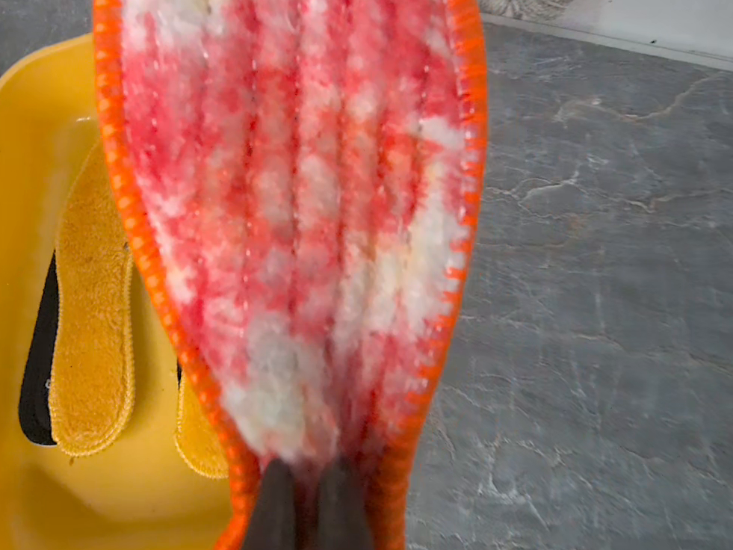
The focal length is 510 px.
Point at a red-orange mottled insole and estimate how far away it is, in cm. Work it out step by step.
Position in the image: (292, 119)
Opposite edges: (126, 220), (477, 195)
Span in pixels = sqrt((477 - 126)**2 + (220 - 195)**2) = 352 px
Actual span ~ 6.4 cm
Distance = focal length * actual span / span in pixels = 510 * 6.4 / 352 = 9.3 cm
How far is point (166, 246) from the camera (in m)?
0.092
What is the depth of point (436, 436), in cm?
29.6
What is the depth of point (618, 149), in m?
0.348
